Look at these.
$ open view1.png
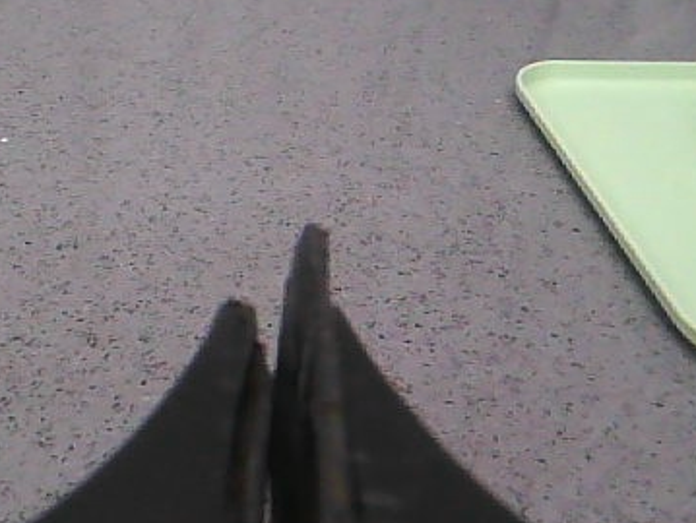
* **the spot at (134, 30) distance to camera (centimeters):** 60.1
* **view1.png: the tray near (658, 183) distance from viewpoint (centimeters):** 49.8
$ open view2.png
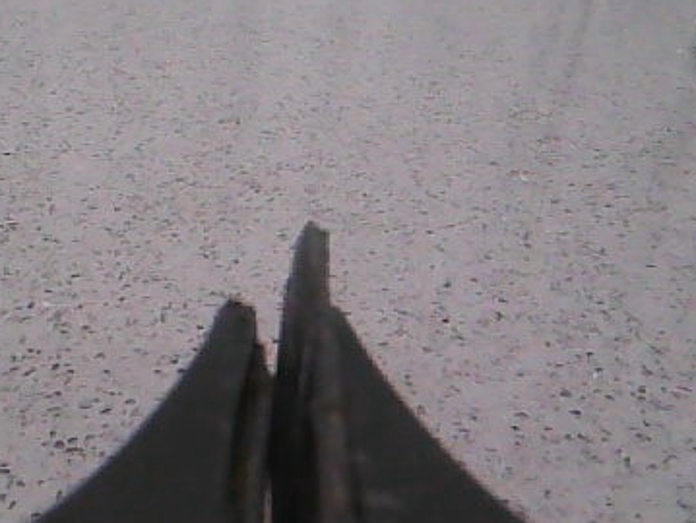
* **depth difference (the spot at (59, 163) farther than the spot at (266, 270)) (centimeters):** 5.1
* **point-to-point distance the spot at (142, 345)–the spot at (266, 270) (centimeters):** 5.3
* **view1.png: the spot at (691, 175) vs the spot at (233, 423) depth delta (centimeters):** 41.8
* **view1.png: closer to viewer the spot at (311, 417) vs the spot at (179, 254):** spot at (311, 417)
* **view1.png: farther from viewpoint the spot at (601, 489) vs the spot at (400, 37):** spot at (400, 37)
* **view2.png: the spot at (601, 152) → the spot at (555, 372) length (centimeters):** 16.3
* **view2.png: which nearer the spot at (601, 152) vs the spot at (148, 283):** spot at (148, 283)
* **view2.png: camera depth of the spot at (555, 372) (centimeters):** 26.4
